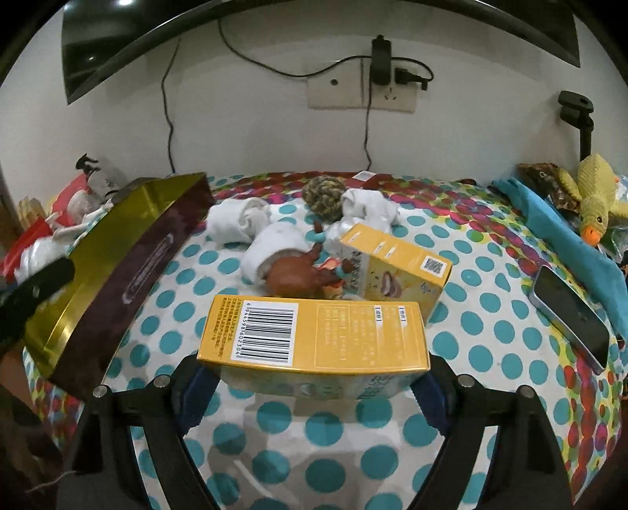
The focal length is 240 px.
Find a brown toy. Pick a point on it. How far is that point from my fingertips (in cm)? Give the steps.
Where the fingertips would meet: pixel (315, 332), depth: about 12.9 cm
Brown toy: pixel (293, 277), depth: about 18.1 cm
Forward = object depth - fingertip depth = 18.1 - 12.9 = 5.2 cm
Right of the fingertips: about -1.6 cm
Down from the fingertips: about -2.8 cm
Straight-line distance = sqrt(forward^2 + right^2 + down^2) = sqrt(5.2^2 + (-1.6)^2 + (-2.8)^2) = 6.1 cm
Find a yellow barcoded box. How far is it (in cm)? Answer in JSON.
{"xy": [275, 346], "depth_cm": 8.1}
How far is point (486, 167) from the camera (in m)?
0.334
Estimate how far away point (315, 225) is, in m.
0.203
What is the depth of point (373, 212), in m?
0.238
